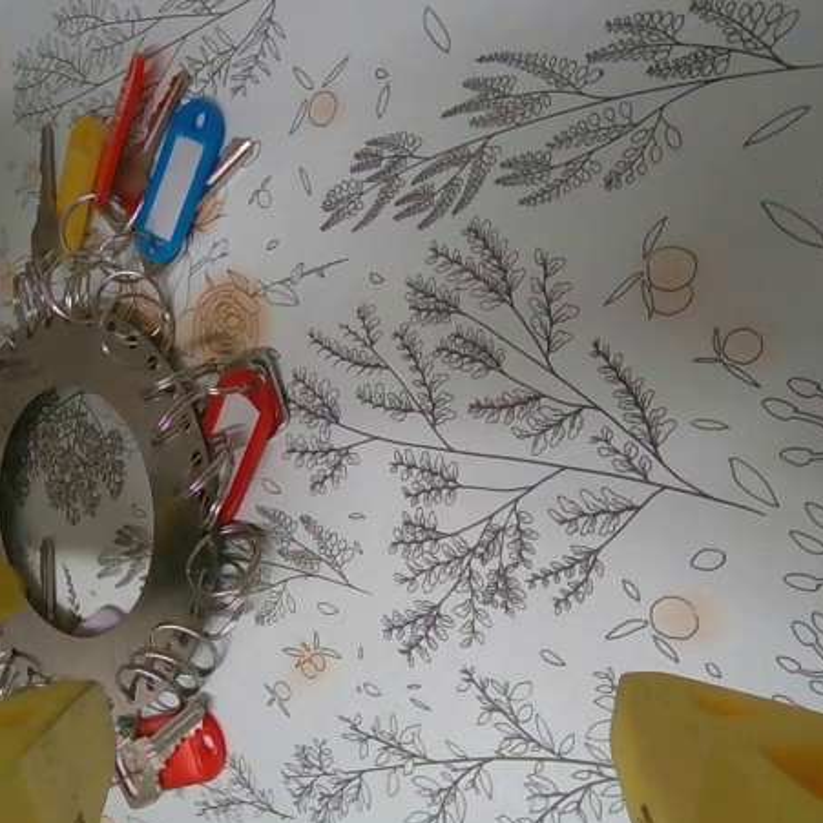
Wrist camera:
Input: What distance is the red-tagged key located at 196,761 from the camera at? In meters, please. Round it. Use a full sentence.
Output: The camera sees the red-tagged key located at 196,761 at a depth of 0.22 meters.
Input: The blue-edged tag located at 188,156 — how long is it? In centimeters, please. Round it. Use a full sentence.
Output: Based on the photo, the length of the blue-edged tag located at 188,156 is estimated at 5 centimeters.
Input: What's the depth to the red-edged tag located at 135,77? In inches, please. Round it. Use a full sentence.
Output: From where the picture was taken, the red-edged tag located at 135,77 is about 9 inches away.
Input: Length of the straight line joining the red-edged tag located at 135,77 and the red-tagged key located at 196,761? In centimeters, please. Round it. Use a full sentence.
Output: The red-tagged key located at 196,761 lies at a distance from the red-edged tag located at 135,77 of about 21 centimeters.
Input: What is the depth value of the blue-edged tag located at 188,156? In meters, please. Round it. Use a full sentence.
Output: Along the camera's viewing axis, the blue-edged tag located at 188,156 is 0.21 meters out.
